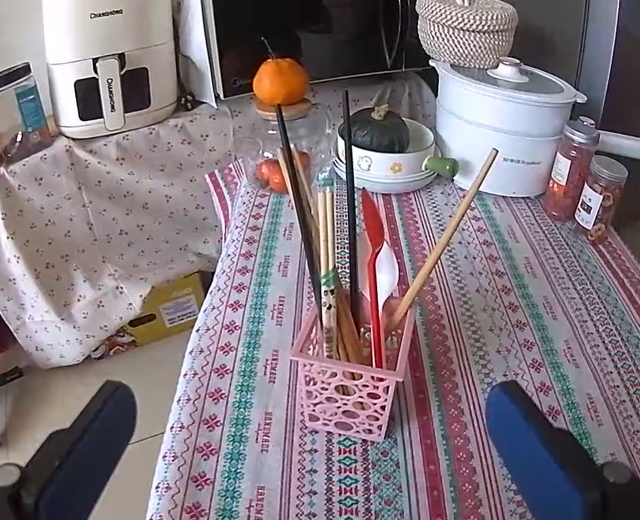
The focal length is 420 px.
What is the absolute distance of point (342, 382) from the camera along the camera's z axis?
0.28 m

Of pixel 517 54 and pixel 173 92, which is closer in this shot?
pixel 173 92

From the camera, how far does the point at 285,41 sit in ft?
2.07

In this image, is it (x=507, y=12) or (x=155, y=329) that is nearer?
(x=507, y=12)

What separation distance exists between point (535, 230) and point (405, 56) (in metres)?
0.44

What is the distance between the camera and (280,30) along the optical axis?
61.4 cm

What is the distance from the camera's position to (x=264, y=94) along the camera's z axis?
1.831 ft

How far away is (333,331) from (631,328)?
0.38m

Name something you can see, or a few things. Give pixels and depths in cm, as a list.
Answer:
- striped tablecloth (464, 384): 36.0 cm
- pink lattice basket (348, 391): 28.6 cm
- white spoon (384, 275): 30.1 cm
- cloth-covered shelf (77, 221): 64.6 cm

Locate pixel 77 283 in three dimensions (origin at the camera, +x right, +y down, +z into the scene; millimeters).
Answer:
(-430, 40, 655)

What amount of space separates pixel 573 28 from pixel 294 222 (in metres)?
0.66

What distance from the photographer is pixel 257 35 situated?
1.968 ft

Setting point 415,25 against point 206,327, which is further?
point 415,25

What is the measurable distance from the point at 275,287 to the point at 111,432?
0.38 metres

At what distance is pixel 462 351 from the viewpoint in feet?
1.28

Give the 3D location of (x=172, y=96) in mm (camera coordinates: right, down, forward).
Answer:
(-260, -291, 672)

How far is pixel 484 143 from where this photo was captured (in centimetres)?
55.7

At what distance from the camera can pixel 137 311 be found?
0.68m
